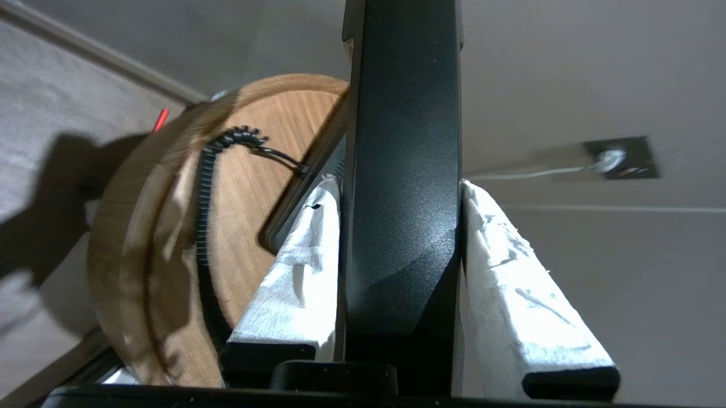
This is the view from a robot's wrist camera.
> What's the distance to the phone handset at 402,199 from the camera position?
99 mm
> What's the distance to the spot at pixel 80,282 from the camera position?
726 mm
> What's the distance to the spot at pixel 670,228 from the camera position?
787 mm
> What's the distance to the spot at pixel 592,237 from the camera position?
899 mm
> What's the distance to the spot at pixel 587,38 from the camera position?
389 mm
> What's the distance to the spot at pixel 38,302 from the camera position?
692 mm
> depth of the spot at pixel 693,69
401 mm
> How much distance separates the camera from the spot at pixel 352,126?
104 mm
